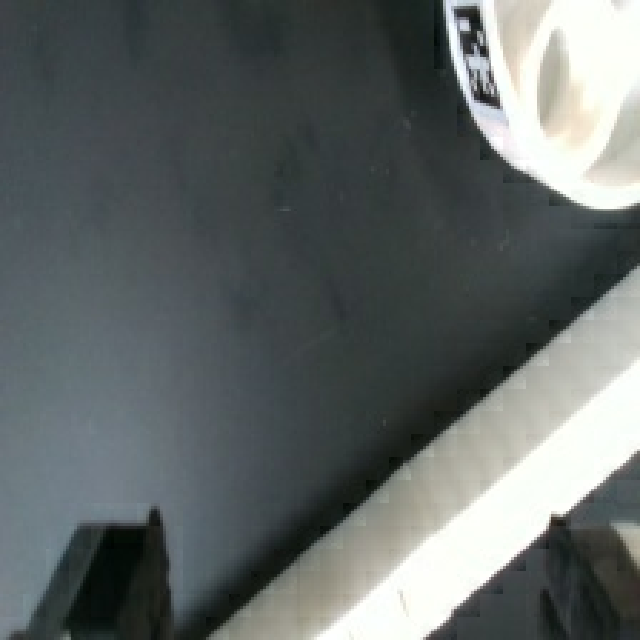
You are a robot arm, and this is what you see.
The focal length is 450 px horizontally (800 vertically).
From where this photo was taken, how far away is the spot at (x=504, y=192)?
17.4 cm
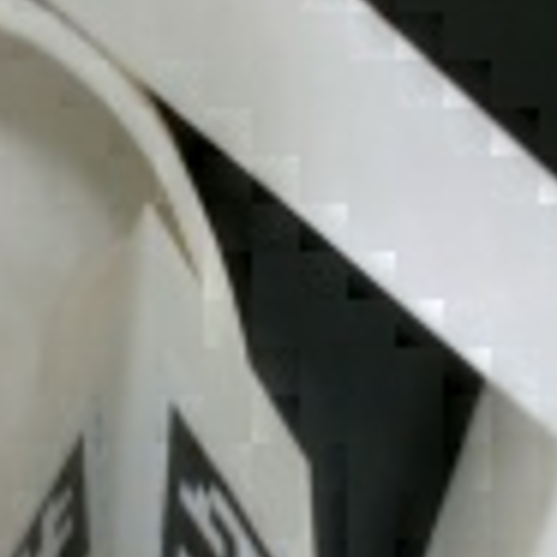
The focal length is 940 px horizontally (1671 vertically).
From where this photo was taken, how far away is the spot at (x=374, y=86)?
14.3 cm
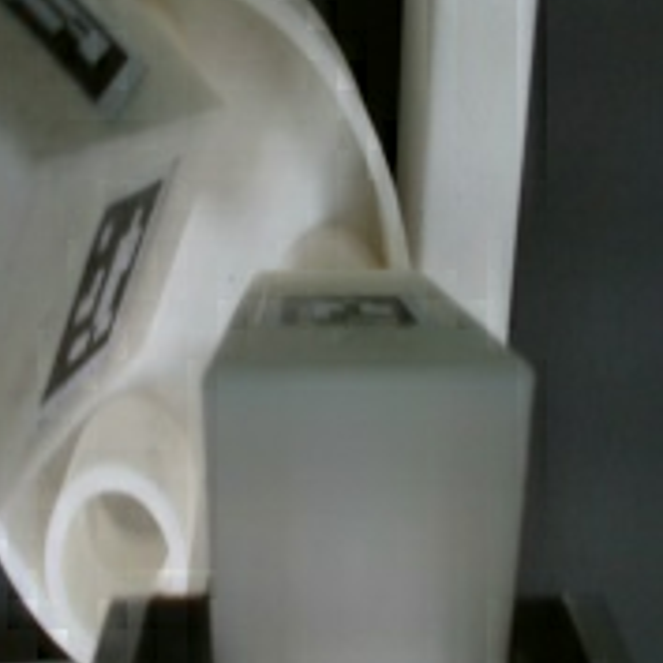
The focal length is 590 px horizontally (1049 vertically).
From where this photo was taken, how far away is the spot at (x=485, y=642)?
7.5 cm
